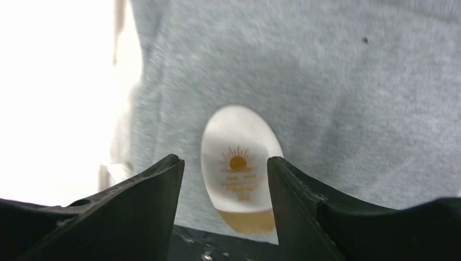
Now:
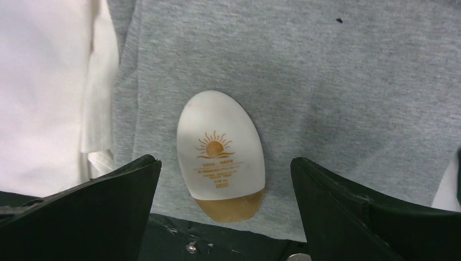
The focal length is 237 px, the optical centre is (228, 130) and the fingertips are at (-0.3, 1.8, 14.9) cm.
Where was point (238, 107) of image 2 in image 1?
[262, 122]
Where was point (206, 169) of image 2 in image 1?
[229, 183]
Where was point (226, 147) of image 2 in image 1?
[249, 162]
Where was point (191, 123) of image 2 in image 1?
[215, 137]
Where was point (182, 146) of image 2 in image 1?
[205, 159]
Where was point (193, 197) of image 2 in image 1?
[216, 208]
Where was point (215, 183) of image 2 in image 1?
[237, 196]
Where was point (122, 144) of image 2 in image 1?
[142, 156]
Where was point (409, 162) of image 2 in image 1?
[427, 176]
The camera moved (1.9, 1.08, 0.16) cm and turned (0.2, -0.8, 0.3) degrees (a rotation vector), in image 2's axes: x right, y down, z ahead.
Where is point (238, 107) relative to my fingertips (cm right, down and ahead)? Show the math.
Match in image 1: (262, 122)
Lens distortion: small
With the camera's turn undone = (262, 122) rotated by (-0.2, 0.8, -0.3) degrees = (265, 123)
Shift in x = 265 − 238 = 27 px
Pixels from centre = 265 − 228 = 37 px
Depth = (focal length × move right − pixels from centre × move ahead) ÷ shift = (237 × 1.9 − 37 × 0.16) ÷ 27 = (450.3 − 5.92) ÷ 27 = 444.38 ÷ 27 = 16.5 cm
Right of the camera = (x − centre x) × depth ÷ focal length = (238 − 228) × 16.5 ÷ 237 = 0.7 cm
Down from the camera = (y − centre y) × depth ÷ focal length = (107 − 130) × 16.5 ÷ 237 = -1.6 cm
From the fingertips = (right, down, depth) − fingertips = (0.7, -1.6, 16.5) − (-0.3, 1.8, 14.9) = (1.0, -3.4, 1.6) cm
Between the fingers? no
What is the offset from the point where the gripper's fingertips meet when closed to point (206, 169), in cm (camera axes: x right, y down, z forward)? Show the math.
Match in image 1: (229, 183)
Lens distortion: small
With the camera's turn undone = (229, 183) rotated by (-0.2, 0.8, -0.3) degrees = (233, 184)
Shift in x = 233 − 206 = 27 px
Pixels from centre = 233 − 228 = 5 px
Depth = (focal length × move right − pixels from centre × move ahead) ÷ shift = (237 × 1.9 − 5 × 0.16) ÷ 27 = (450.3 − 0.8) ÷ 27 = 449.5 ÷ 27 = 16.6 cm
Right of the camera = (x − centre x) × depth ÷ focal length = (206 − 228) × 16.6 ÷ 237 = -1.5 cm
Down from the camera = (y − centre y) × depth ÷ focal length = (169 − 130) × 16.6 ÷ 237 = 2.7 cm
From the fingertips = (right, down, depth) − fingertips = (-1.5, 2.7, 16.6) − (-0.3, 1.8, 14.9) = (-1.2, 0.9, 1.7) cm
Between the fingers? no
